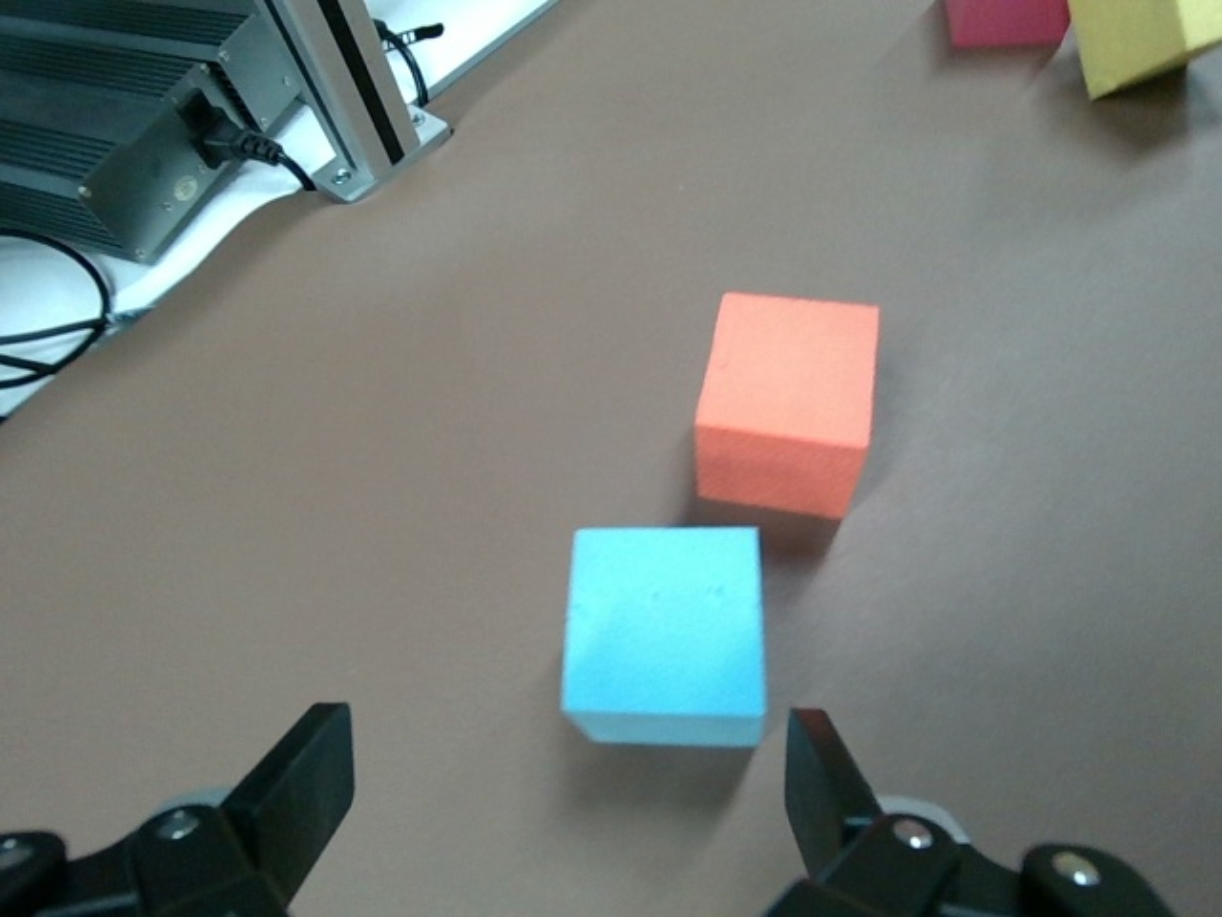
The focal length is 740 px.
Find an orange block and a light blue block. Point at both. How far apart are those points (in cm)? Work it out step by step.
Orange block: at (787, 400), depth ~ 26.3 cm
Light blue block: at (663, 635), depth ~ 22.7 cm
Offset in the image plane ~ 8.8 cm
Depth offset = 26.3 - 22.7 = 3.6 cm
Straight-line distance = sqrt(offset in the image plane**2 + depth offset**2) = sqrt(8.8**2 + 3.6**2) = 9.5 cm
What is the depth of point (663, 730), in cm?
23.9
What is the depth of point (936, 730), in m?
0.259
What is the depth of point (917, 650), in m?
0.274
